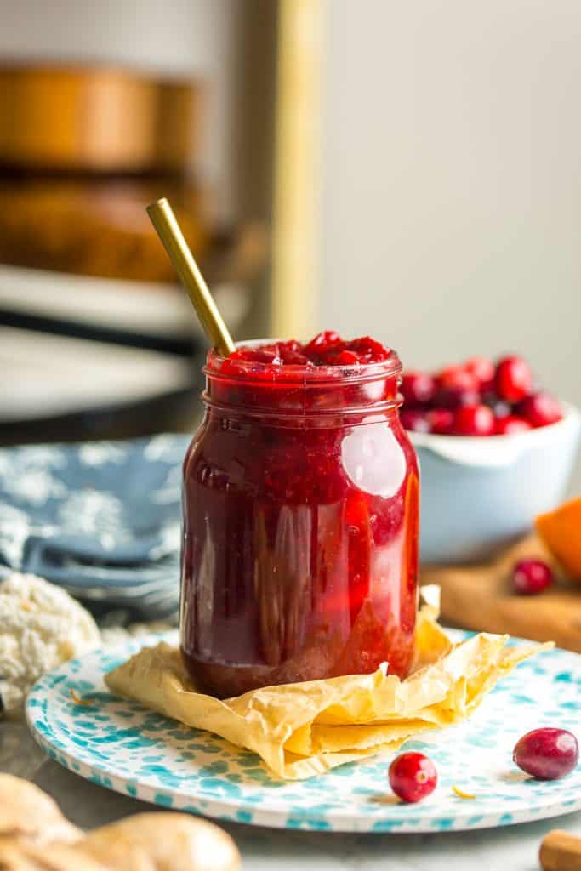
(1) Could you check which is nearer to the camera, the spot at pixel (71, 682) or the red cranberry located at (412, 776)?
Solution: The red cranberry located at (412, 776)
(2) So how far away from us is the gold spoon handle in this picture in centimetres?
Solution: 69.6 centimeters
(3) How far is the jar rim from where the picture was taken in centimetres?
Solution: 67.0 centimeters
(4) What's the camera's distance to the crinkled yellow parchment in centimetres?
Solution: 65.6 centimeters
